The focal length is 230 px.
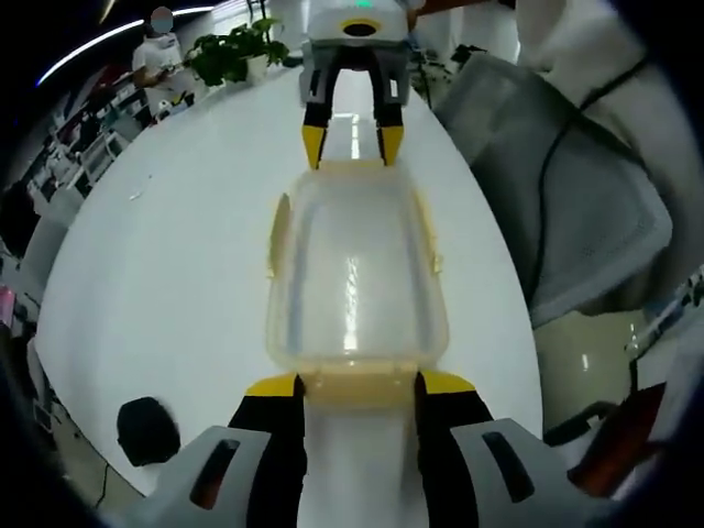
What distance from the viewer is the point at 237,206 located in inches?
9.68

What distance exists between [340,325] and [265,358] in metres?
0.07

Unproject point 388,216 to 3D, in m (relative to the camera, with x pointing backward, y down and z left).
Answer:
(-0.226, -0.048, -0.031)

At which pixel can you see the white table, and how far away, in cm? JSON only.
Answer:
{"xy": [166, 275], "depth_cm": 19.9}

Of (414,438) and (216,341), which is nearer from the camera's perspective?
(414,438)

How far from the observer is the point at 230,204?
248 mm

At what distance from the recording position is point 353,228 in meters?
0.22

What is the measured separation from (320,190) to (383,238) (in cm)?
8.5

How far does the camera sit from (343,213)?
0.747 ft

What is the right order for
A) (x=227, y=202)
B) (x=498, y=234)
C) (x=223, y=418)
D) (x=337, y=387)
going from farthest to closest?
(x=227, y=202)
(x=498, y=234)
(x=223, y=418)
(x=337, y=387)

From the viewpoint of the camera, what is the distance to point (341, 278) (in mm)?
195

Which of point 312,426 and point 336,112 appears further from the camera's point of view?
point 336,112

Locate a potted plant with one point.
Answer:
(235, 50)

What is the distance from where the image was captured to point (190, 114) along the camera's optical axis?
51.7 cm

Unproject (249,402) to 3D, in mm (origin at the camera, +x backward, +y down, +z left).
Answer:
(-74, 55, 44)

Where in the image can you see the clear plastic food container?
(352, 275)

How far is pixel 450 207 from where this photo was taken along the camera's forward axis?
0.781 ft

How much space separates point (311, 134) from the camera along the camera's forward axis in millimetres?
190

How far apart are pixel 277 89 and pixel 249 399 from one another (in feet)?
2.40

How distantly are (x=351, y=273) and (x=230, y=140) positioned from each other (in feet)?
1.20

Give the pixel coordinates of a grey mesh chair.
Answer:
[572, 209]
